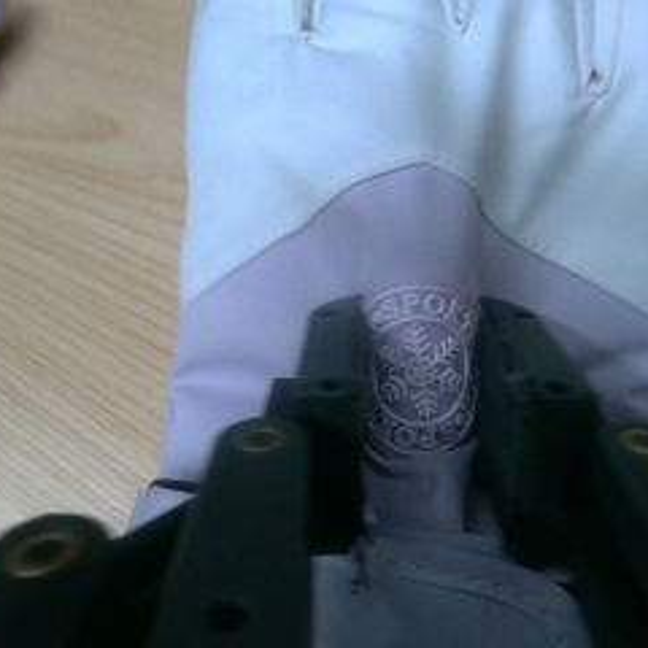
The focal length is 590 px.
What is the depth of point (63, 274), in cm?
15.3
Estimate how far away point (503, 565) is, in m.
0.08
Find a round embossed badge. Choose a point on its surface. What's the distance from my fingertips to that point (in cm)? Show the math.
Where the fingertips would meet: pixel (407, 357), depth: about 11.2 cm
Round embossed badge: pixel (422, 319), depth: about 9.1 cm
Forward = object depth - fingertip depth = 9.1 - 11.2 = -2.1 cm
Right of the fingertips: about 0.1 cm
Down from the fingertips: about -0.7 cm
Straight-line distance = sqrt(forward^2 + right^2 + down^2) = sqrt((-2.1)^2 + 0.1^2 + (-0.7)^2) = 2.2 cm
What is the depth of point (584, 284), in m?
0.10
